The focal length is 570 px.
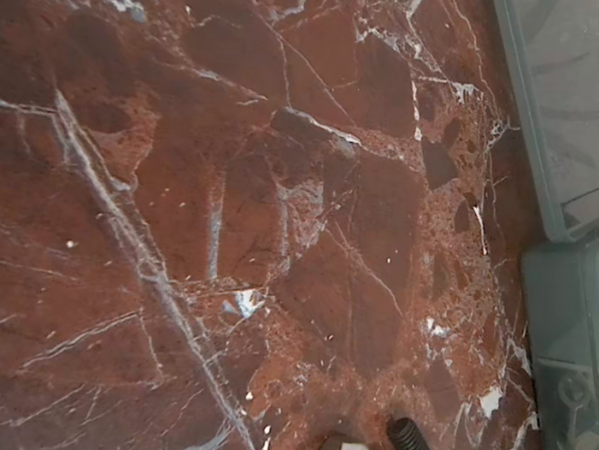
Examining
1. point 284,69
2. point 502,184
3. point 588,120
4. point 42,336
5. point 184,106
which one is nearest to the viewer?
point 42,336

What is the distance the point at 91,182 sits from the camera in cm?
18.9

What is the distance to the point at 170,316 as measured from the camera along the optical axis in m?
0.20

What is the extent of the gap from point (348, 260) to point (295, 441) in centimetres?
7.2

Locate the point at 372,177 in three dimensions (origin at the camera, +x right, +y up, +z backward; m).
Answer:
(0.035, 0.021, -0.263)

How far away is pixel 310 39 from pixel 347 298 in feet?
0.34

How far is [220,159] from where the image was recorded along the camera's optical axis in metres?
0.22

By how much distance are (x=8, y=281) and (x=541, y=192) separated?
257 millimetres

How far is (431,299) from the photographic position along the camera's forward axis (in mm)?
289

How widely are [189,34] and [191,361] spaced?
0.352ft

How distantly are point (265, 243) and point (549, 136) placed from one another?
0.739 feet

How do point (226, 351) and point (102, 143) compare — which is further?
point (226, 351)

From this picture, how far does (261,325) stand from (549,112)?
241 millimetres

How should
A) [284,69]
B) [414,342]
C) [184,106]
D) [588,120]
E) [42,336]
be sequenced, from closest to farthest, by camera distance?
[42,336], [184,106], [284,69], [414,342], [588,120]

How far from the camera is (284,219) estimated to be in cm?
23.3

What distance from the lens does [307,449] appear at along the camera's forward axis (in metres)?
0.24

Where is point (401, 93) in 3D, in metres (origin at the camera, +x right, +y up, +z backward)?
(0.051, 0.060, -0.275)

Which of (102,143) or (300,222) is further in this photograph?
(300,222)

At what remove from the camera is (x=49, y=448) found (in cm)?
18.3

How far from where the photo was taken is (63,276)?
18.5cm

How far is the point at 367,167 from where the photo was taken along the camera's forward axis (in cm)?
26.1

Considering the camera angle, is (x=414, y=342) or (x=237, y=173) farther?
(x=414, y=342)

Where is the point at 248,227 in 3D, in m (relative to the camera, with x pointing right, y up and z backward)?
(-0.018, 0.000, -0.224)
